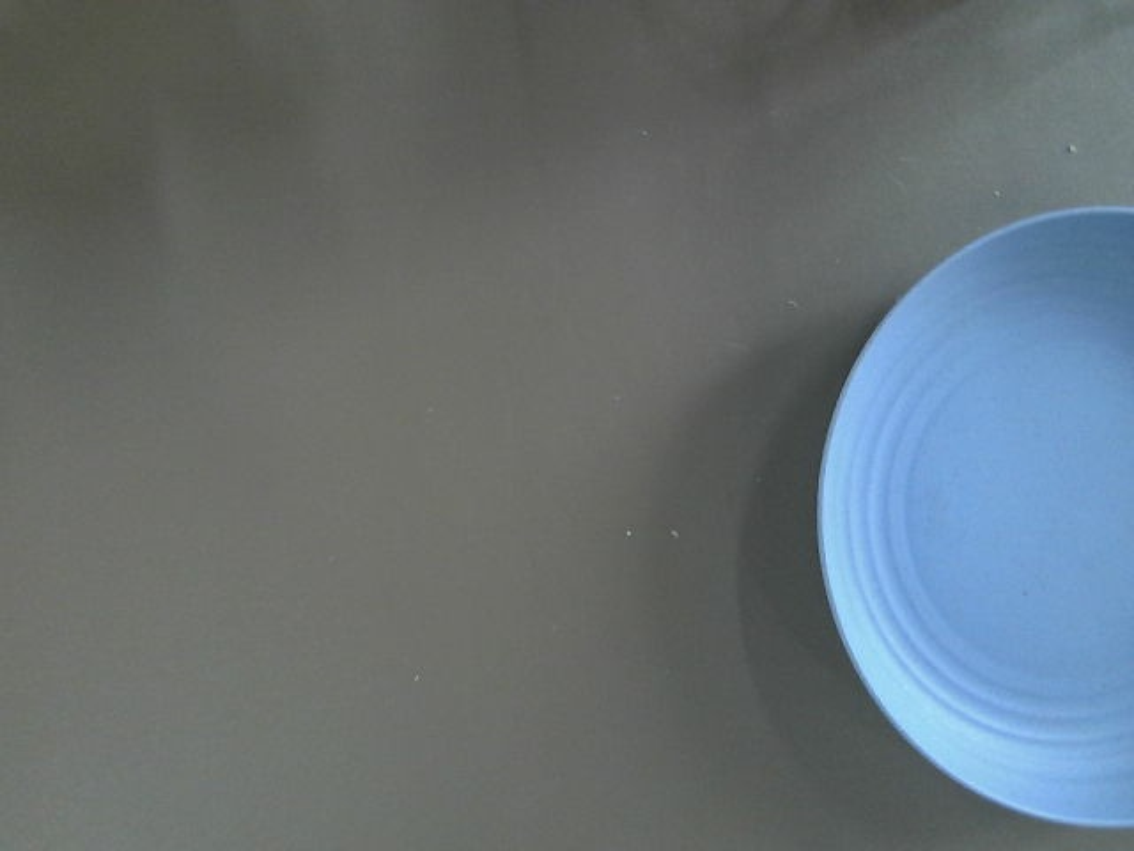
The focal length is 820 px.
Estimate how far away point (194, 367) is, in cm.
30.8
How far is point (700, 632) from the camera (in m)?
0.32
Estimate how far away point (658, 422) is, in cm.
32.0
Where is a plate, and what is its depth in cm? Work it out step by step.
Location: (993, 534)
Opposite edges: (975, 242), (975, 791)
Apparent size = 791 - 242 = 549 px
Real size ≈ 20.0 cm
Distance = focal length * real size / apparent size = 820 * 20.0 / 549 = 29.9 cm
